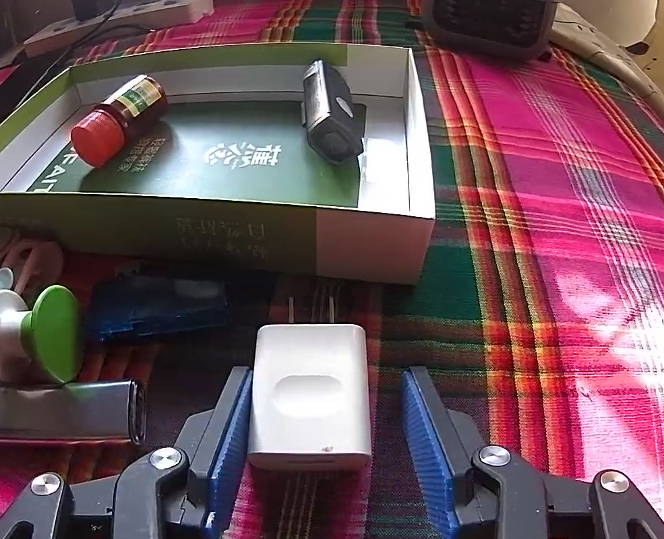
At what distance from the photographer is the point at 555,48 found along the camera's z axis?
1.161 ft

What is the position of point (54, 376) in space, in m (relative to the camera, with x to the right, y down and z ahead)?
(-0.090, 0.035, 0.110)

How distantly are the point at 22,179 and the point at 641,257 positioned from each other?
1.128 feet

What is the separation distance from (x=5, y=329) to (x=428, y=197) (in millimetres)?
151

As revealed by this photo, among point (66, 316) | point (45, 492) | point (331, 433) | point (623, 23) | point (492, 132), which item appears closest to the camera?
point (45, 492)

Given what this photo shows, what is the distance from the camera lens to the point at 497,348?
0.135 metres

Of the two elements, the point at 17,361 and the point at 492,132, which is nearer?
the point at 17,361

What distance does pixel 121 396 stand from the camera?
113mm

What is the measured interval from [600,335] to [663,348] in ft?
0.115

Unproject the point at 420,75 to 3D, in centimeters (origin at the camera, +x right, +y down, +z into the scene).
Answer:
(6.4, -14.0, 27.3)

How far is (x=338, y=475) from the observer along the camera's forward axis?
110 millimetres

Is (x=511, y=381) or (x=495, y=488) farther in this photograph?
(x=511, y=381)

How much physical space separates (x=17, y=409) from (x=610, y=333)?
22.3 centimetres

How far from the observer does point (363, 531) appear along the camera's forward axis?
0.099 meters

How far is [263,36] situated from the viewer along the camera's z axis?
1.065 feet

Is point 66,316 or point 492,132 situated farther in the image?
point 492,132

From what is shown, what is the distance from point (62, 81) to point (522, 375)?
0.323m

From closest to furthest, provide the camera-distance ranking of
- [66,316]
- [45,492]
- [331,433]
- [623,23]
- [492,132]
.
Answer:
[45,492] → [331,433] → [66,316] → [492,132] → [623,23]

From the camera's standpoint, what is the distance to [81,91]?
9.70 inches

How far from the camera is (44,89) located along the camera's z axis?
0.212 meters

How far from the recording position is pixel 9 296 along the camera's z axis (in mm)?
119

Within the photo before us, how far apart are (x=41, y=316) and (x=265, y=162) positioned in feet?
0.415

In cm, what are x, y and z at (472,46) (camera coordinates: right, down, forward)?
(12.1, -19.1, 30.5)
